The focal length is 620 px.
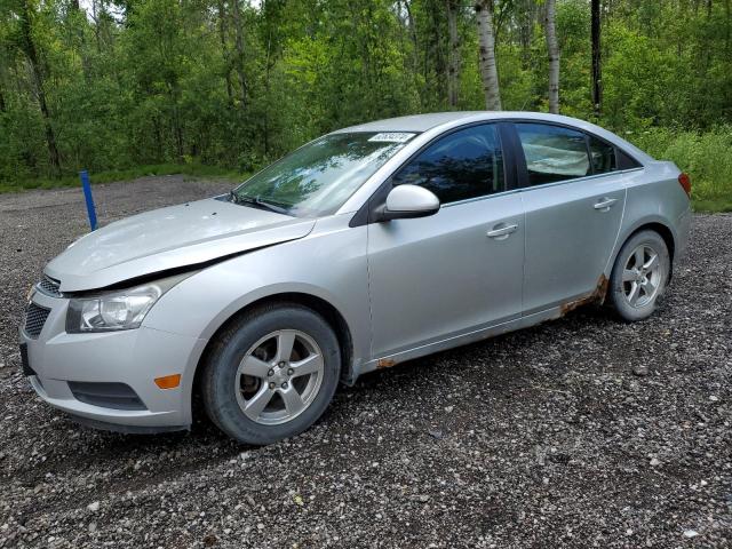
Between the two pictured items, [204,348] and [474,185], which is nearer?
[204,348]

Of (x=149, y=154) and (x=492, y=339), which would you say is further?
(x=149, y=154)

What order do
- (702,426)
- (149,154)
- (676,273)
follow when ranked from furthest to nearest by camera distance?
(149,154)
(676,273)
(702,426)

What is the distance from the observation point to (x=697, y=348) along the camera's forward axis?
4312 mm

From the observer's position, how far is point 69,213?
1336 centimetres

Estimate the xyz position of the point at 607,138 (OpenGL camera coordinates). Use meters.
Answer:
(1.79, 1.00, -4.56)

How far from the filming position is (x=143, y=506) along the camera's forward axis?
9.23ft

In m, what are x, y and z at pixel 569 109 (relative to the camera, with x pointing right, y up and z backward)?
(7.13, 5.81, -21.70)

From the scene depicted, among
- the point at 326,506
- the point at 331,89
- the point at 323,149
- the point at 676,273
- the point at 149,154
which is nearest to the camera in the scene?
the point at 326,506

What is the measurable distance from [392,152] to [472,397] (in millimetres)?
1554

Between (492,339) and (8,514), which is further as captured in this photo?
(492,339)

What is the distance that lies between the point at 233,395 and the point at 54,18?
23.6 metres

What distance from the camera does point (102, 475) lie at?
10.2 feet

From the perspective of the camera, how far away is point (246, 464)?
10.2 feet

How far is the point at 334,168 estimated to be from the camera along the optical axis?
388 cm

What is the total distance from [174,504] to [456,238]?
6.83ft

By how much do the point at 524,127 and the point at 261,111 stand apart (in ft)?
52.3

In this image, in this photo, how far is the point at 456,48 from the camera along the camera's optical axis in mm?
16781

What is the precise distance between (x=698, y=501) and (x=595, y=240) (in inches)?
80.5

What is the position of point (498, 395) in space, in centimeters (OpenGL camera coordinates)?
(80, -73, -375)

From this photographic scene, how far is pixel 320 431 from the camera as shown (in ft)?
11.1

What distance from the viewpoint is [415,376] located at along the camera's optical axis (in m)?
4.04

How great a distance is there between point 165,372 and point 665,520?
2289 mm
